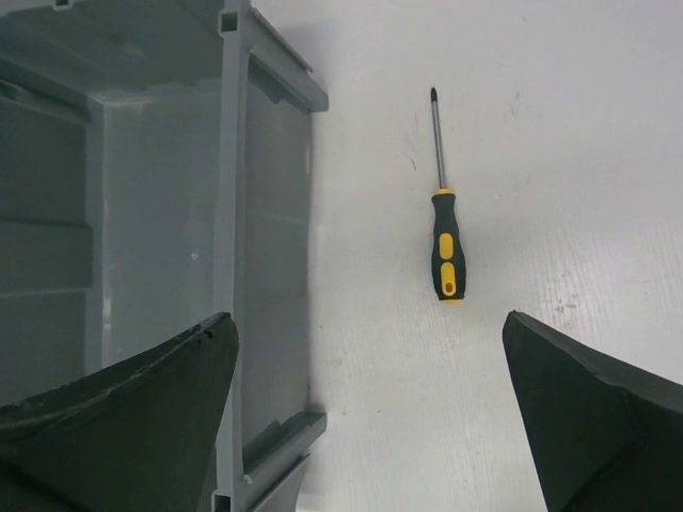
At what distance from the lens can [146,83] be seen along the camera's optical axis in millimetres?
499

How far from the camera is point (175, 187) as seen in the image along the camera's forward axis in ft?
1.68

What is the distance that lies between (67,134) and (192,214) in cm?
15.6

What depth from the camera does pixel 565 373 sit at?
0.10m

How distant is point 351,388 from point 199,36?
344mm

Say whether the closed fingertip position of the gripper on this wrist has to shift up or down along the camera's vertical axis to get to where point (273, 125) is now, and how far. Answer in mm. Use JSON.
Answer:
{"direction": "up", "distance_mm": 126}

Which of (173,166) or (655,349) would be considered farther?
(173,166)

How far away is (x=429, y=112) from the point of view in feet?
1.41

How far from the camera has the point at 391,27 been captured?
1.452 feet

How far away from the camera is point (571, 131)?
1.279 ft

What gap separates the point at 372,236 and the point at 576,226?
18.5 centimetres

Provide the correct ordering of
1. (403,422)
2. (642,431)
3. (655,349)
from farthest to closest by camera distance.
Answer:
(403,422)
(655,349)
(642,431)

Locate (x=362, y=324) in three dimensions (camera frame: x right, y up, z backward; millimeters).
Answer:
(21, -67, -449)

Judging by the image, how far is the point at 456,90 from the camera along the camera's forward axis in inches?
16.62

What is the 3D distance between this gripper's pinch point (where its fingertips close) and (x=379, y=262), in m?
0.30

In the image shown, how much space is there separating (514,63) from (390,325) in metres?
0.27

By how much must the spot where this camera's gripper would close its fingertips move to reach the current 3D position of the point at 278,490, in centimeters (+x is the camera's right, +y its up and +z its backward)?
(-5.7, -15.8, -20.0)

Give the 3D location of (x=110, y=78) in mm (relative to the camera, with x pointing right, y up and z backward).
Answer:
(-234, 181, -484)

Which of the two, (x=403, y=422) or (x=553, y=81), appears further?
(x=403, y=422)

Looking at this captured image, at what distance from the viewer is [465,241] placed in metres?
0.42

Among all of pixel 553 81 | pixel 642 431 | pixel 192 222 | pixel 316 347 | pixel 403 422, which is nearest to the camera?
pixel 642 431

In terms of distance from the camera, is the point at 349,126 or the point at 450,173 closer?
the point at 450,173

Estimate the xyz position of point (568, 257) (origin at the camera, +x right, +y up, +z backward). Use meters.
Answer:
(0.200, -0.001, -0.390)

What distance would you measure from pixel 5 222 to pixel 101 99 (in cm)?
17.4

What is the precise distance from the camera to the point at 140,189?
527 millimetres

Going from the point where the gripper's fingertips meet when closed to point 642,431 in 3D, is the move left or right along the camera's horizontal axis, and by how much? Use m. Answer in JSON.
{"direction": "right", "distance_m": 0.037}

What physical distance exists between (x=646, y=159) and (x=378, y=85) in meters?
0.25
